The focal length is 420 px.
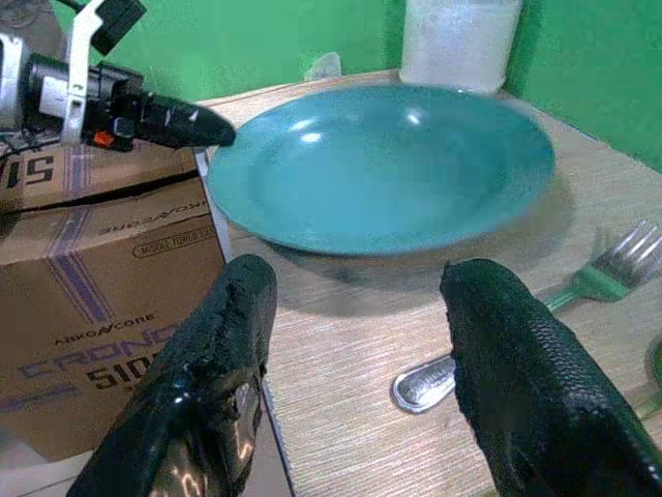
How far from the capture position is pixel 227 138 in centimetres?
32.5

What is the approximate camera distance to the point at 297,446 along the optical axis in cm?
17.6

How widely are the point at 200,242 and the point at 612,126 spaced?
19.68 inches

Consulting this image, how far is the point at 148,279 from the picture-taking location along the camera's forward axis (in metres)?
0.607

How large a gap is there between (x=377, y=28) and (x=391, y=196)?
0.866ft

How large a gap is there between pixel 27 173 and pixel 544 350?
86.4 centimetres

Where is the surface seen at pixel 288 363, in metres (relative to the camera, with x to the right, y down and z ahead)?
(-0.021, 0.059, 0.206)

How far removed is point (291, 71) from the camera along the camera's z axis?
0.472 m

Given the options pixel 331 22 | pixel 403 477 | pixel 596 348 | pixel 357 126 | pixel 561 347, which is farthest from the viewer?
pixel 331 22

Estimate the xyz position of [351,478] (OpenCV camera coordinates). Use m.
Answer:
(0.008, 0.093, 0.165)

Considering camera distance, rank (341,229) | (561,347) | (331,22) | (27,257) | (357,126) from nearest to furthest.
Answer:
(561,347) < (341,229) < (357,126) < (331,22) < (27,257)

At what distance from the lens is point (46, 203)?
651mm

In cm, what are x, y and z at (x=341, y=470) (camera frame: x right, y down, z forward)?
(0.5, 9.1, 16.8)

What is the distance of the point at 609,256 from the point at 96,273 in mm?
593

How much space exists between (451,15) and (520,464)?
40.8cm

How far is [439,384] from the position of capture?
0.630 feet

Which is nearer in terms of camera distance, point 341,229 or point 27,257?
point 341,229

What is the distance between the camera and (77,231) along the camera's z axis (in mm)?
588

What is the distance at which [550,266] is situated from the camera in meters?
0.246

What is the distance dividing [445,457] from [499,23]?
14.81 inches

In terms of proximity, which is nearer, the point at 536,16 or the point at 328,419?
the point at 328,419

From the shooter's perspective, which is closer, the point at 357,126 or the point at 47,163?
the point at 357,126

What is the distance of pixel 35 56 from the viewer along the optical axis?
0.279 m
